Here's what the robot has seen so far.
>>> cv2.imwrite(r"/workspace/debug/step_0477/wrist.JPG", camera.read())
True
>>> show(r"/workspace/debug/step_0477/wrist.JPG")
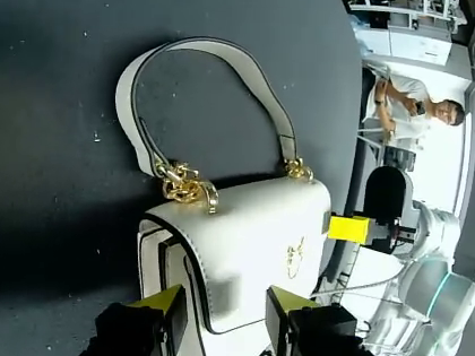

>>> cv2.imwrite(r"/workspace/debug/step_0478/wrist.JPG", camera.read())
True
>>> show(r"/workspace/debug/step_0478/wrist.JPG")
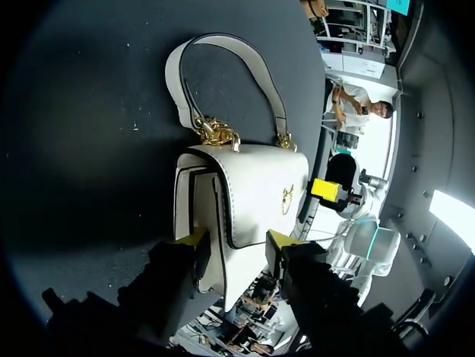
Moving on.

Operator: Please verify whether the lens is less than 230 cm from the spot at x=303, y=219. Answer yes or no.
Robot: yes
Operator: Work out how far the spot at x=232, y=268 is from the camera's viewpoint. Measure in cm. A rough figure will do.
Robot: 11 cm
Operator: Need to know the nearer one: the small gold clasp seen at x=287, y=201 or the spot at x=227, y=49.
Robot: the spot at x=227, y=49
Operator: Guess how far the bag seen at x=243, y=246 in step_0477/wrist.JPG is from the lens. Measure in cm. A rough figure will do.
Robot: 12 cm
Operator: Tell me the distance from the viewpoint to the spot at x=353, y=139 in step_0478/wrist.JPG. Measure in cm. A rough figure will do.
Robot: 366 cm
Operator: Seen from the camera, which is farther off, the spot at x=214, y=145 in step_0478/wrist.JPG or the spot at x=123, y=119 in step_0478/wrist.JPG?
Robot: the spot at x=214, y=145 in step_0478/wrist.JPG
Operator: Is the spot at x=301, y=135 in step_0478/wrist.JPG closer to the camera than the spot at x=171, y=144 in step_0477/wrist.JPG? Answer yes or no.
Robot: no
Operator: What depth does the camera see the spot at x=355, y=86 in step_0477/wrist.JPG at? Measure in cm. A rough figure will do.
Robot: 56 cm
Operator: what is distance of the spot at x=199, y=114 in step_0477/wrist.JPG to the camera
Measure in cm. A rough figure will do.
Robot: 14 cm
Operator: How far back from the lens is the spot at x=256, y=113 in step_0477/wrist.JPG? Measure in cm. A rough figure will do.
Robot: 20 cm
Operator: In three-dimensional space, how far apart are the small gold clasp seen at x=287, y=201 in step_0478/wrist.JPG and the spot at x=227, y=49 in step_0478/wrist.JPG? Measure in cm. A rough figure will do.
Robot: 17 cm
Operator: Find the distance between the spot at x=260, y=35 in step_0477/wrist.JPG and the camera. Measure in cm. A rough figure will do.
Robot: 18 cm
